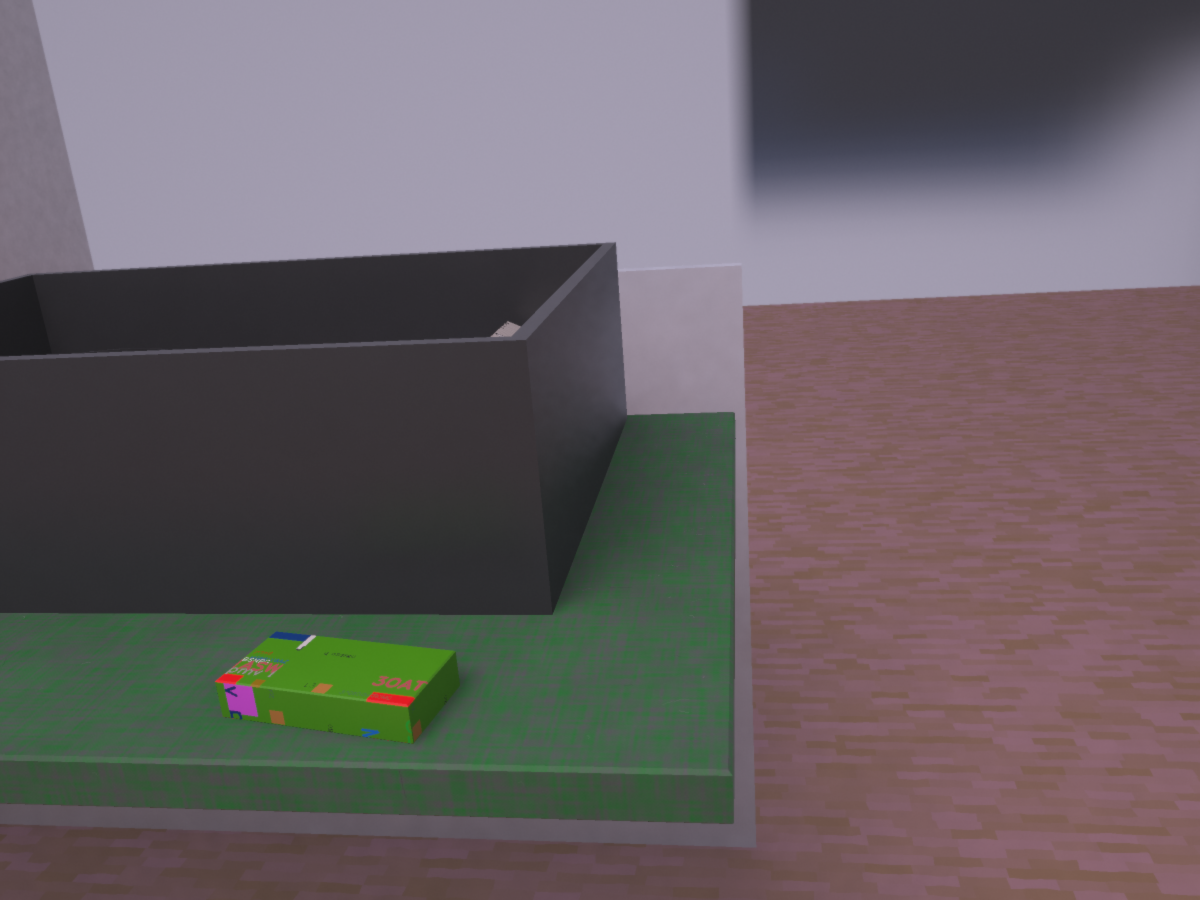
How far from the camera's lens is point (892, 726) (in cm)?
168.2

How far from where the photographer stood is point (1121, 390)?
11.002 ft

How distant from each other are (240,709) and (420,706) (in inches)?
3.96

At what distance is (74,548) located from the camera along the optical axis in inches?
25.25

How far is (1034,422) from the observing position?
310.6cm

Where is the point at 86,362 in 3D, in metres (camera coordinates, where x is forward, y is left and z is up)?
(0.597, 0.304, 0.052)

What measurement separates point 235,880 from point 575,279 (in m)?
1.142

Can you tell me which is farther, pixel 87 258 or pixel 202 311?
pixel 87 258

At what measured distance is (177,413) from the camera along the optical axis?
599 mm

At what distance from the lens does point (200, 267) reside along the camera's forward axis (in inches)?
38.65

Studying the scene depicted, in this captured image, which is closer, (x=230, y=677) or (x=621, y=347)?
(x=230, y=677)

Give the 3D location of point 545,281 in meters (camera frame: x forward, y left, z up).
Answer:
(0.939, 0.051, 0.157)

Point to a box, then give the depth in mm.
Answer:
(340, 686), 506 mm

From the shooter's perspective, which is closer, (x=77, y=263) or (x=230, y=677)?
(x=230, y=677)

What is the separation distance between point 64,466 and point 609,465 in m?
0.412

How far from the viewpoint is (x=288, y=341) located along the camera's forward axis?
3.262 feet

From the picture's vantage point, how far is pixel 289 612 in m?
0.635

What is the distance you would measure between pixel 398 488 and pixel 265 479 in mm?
83
